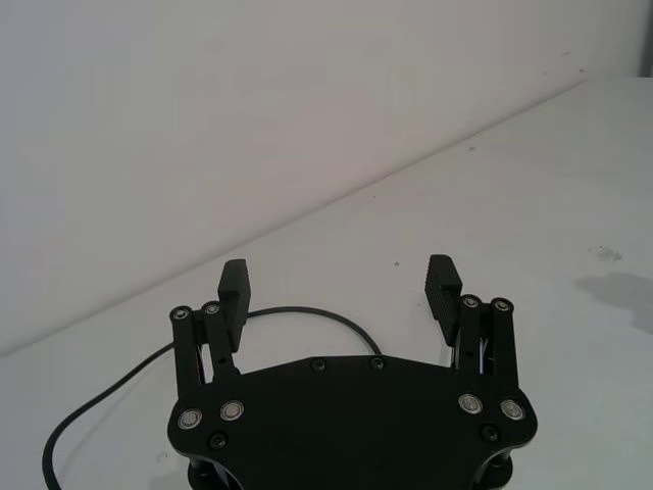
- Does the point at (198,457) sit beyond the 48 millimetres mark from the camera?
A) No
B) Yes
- B
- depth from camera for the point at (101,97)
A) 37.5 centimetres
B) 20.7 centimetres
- A
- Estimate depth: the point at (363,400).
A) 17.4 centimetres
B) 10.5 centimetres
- B
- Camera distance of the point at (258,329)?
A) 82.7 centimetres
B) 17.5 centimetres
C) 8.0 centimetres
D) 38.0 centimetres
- D
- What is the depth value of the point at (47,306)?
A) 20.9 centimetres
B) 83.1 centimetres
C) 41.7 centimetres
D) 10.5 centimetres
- C
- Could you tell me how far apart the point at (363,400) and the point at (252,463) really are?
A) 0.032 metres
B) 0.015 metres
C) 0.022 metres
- A
